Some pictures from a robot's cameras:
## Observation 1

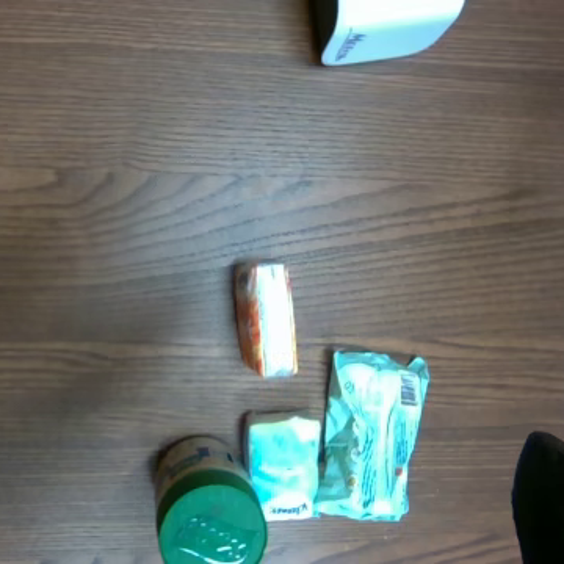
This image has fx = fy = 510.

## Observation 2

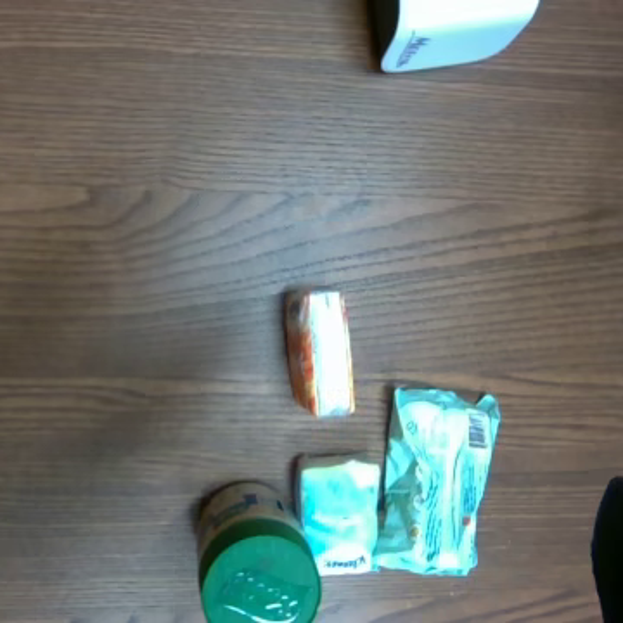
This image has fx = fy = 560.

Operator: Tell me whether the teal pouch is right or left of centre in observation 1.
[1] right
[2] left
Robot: 1
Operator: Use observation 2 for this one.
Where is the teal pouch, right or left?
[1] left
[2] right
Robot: 2
